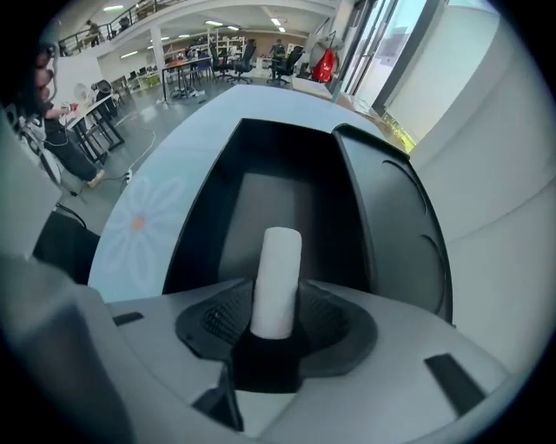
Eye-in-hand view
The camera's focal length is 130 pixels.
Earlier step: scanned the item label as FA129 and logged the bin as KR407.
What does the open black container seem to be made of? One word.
Plastic
Tell me the distance between pixel [359, 122] and the cylinder at [276, 278].
Roughly 56.5 cm
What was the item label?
FA129
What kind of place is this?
It looks like a large indoor workspace with desks and office chairs.
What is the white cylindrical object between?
The white cylindrical object is between the gripper's black fingers.
